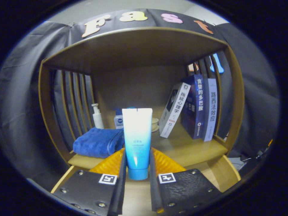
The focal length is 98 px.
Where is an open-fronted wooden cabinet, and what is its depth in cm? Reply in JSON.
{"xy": [136, 48], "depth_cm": 23.5}
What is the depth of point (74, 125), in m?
0.318
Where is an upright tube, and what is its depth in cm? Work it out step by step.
Position in the image: (137, 140)
Endpoints: (124, 144), (150, 144)
Size in pixels = 150 − 124 = 26 px
True size ≈ 3.3 cm
Distance from the camera = focal length × true size ÷ size in pixels = 98 × 3.3 ÷ 26 = 12.4 cm
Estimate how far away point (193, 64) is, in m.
0.361
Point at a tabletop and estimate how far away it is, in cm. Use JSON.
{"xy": [184, 150], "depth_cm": 27.0}
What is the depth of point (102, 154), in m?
0.257
